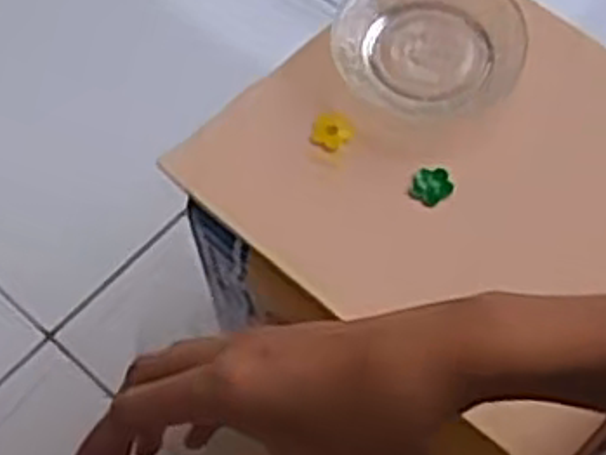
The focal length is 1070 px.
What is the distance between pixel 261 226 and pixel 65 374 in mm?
303

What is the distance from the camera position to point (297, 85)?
2.015 feet

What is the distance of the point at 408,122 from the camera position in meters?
0.607

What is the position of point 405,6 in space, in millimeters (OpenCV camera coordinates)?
(62, -135, 643)

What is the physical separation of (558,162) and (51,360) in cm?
42.6

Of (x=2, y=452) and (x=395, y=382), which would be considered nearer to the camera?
(x=395, y=382)

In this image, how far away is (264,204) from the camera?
1.935ft

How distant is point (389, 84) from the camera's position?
61.7 cm

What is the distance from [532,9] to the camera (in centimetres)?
61.8

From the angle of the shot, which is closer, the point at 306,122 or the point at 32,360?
the point at 306,122

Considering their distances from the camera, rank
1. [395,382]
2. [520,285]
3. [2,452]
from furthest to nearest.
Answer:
[2,452]
[520,285]
[395,382]

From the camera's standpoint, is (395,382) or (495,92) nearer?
(395,382)

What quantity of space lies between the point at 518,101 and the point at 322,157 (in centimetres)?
11.7

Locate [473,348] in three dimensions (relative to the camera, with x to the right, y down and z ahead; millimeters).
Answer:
(54, 38, 338)

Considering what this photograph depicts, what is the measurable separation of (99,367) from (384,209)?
0.328 m

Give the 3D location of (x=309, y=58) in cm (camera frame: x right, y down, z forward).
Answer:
(0.4, -10.0, 62.3)

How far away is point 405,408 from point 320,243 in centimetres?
25.5

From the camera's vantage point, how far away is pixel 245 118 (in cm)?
60.8

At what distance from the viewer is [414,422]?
33.7 centimetres

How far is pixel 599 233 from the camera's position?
0.592m

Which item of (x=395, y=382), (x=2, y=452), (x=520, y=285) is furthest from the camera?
(x=2, y=452)

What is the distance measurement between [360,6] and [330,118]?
0.085 m

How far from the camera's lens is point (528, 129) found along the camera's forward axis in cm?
60.3
